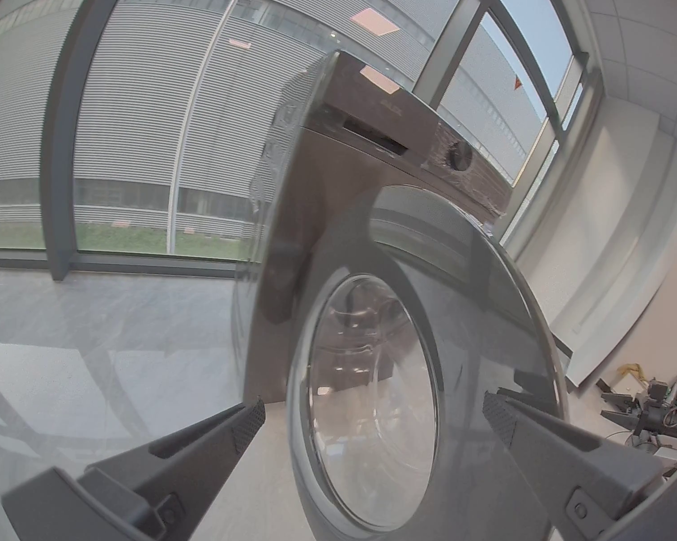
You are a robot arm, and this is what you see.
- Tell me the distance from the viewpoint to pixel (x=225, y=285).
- 1067 mm or so.
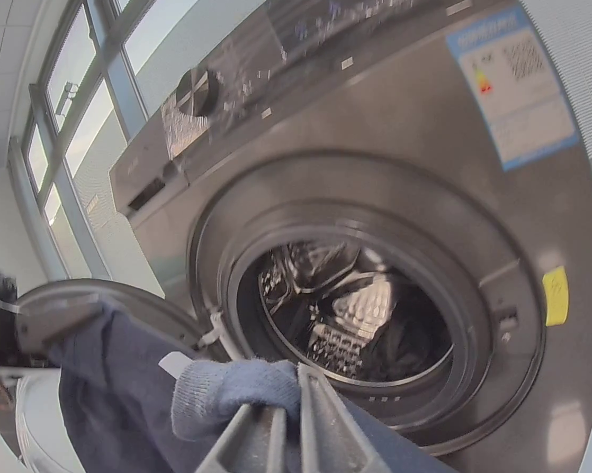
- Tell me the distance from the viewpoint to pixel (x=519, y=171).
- 169 mm or so.
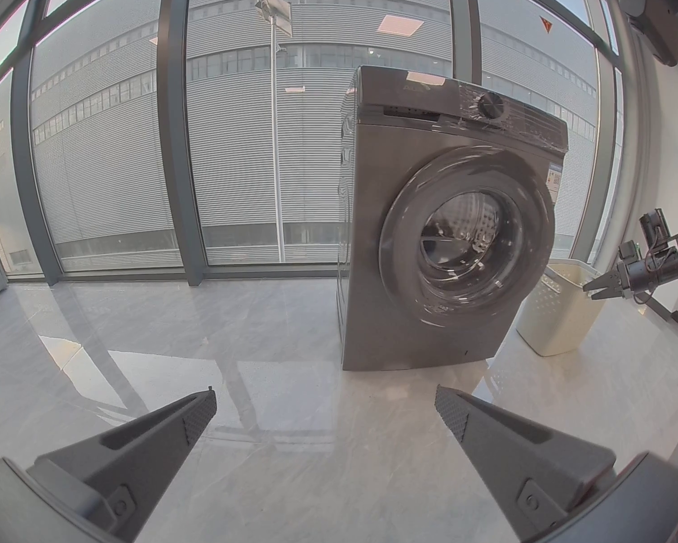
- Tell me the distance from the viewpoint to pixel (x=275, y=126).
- 1011 mm or so.
